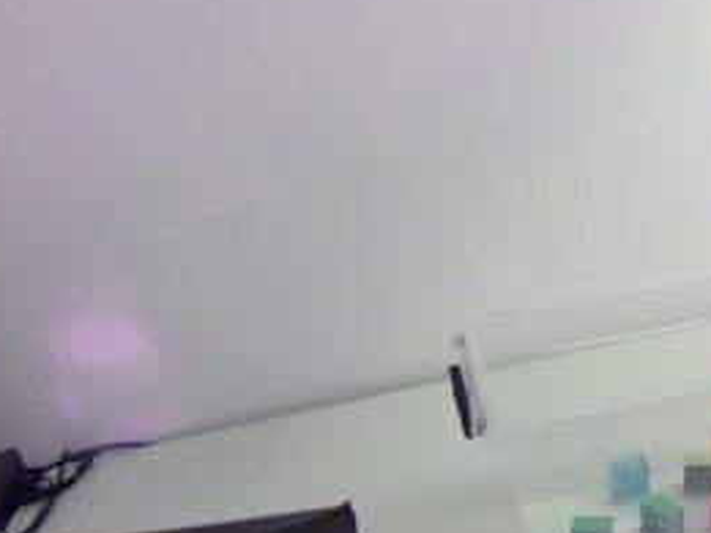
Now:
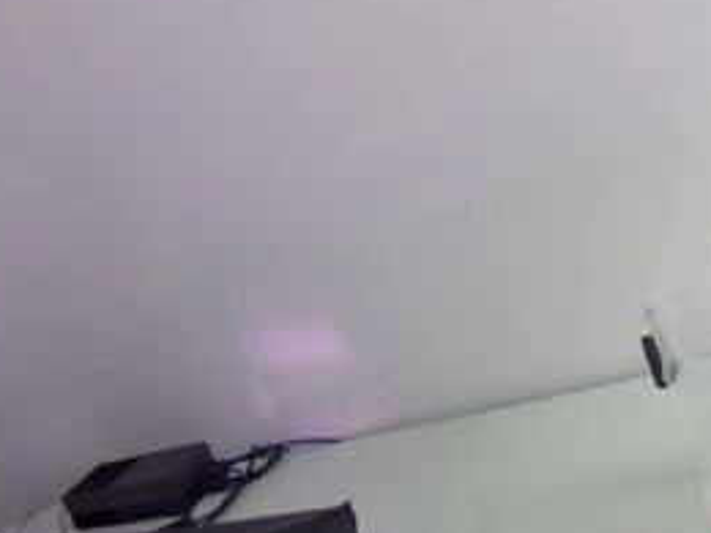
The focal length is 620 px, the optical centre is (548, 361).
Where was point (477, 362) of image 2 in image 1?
[284, 362]
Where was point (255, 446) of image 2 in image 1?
[65, 452]
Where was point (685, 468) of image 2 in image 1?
[497, 488]
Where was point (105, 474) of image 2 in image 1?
out of view
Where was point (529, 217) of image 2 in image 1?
[340, 211]
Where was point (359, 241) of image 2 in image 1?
[164, 234]
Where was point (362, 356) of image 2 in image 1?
[167, 356]
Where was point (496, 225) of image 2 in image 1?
[306, 219]
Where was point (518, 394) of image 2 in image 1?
[326, 396]
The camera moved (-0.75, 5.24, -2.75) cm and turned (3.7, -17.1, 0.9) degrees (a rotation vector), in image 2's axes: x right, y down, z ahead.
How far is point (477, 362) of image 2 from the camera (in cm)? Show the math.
Match in image 1: (284, 362)
Lens distortion: too large to triangulate
Depth by eye: about 81.1 cm
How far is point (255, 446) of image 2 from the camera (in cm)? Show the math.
Match in image 1: (65, 452)
Lens distortion: too large to triangulate
Depth by eye: about 82.7 cm
